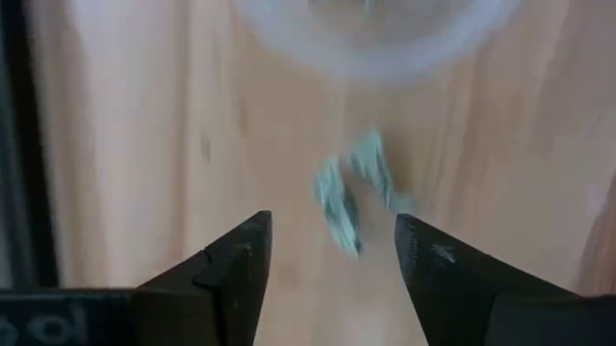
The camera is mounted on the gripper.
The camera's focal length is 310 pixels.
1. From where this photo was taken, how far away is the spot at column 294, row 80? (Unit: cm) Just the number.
16.9
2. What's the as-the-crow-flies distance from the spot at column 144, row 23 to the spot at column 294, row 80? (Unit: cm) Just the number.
9.2
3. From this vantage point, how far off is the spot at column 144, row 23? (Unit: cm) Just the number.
17.6
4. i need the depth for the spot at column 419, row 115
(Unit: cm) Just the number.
16.2
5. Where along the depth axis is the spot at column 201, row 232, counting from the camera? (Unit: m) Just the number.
0.202
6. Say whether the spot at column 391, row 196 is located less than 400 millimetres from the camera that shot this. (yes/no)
yes
